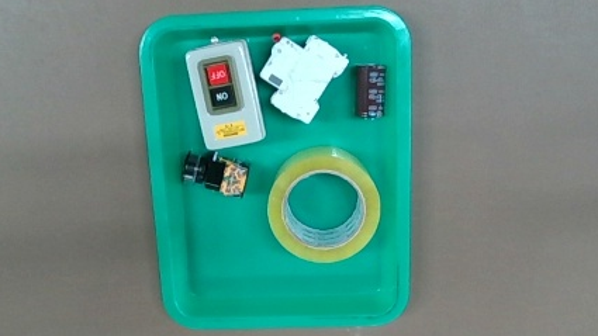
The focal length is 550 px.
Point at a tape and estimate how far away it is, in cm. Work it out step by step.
Position in the image: (332, 245)
Edge pixels: (282, 165), (364, 247)
Size in the image = √((364 − 282)² + (247 − 165)²) = 116 px
True size ≈ 11.5 cm
Distance = focal length × true size ÷ size in the image = 550 × 11.5 ÷ 116 = 54.5 cm
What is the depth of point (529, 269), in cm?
59.3
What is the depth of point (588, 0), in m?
0.526
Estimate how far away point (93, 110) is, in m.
0.574
